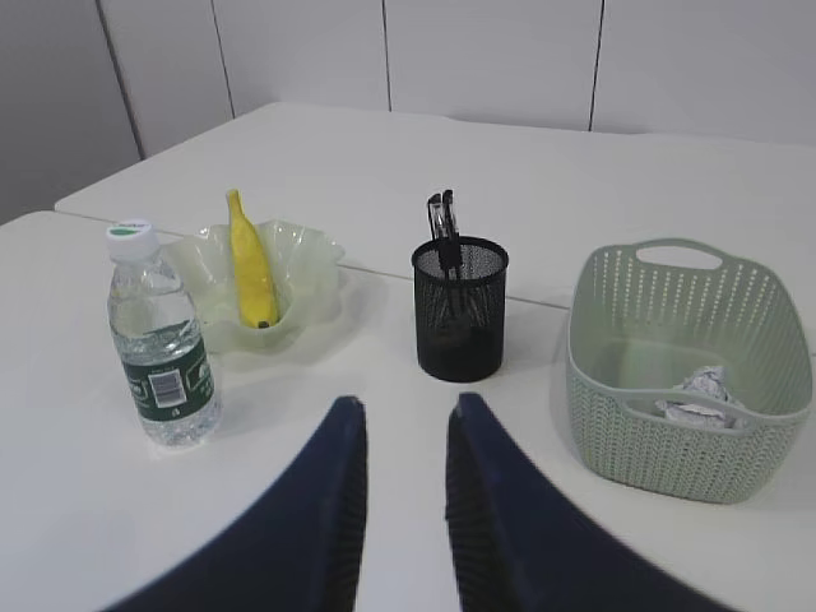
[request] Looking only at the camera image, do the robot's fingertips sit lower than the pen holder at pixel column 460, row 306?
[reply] Yes.
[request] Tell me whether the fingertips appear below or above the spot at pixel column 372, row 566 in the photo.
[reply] In the photo, the fingertips are above the spot at pixel column 372, row 566.
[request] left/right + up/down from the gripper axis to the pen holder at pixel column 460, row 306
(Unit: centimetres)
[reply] Go 5.3 centimetres right and 15.7 centimetres down.
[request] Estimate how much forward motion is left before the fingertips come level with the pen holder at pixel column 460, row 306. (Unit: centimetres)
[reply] 35.5 centimetres along the approach axis.
